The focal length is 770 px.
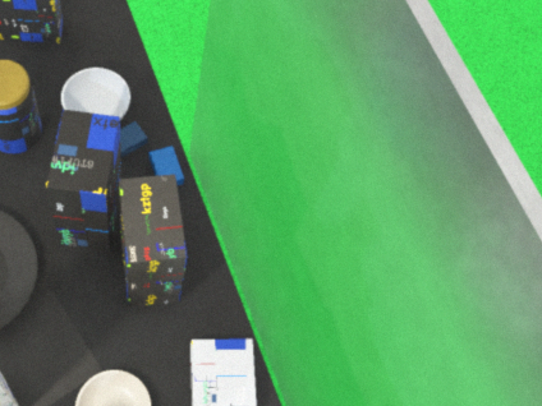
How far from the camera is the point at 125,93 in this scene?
103.4cm

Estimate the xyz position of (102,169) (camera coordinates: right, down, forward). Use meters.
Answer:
(-0.183, -0.037, 0.826)

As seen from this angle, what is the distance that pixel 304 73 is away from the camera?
1.01m

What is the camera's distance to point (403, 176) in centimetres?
83.4

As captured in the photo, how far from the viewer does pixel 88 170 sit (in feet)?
2.70

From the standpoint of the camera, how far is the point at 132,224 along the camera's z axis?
0.82 meters

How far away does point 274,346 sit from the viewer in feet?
5.13

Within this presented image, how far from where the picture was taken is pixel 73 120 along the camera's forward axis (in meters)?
0.84

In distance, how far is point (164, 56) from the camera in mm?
1909
